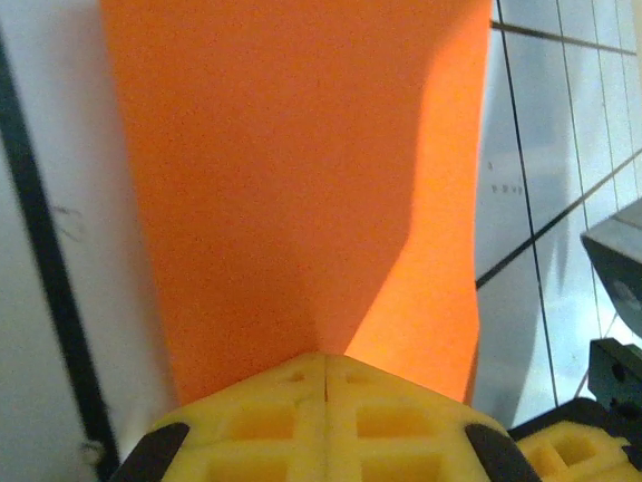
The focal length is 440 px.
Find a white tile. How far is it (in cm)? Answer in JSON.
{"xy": [534, 58], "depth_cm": 22.9}
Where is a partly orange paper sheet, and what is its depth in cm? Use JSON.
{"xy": [301, 85], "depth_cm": 8.8}
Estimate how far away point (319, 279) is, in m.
0.094
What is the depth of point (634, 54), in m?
0.467
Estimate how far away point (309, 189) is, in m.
0.091
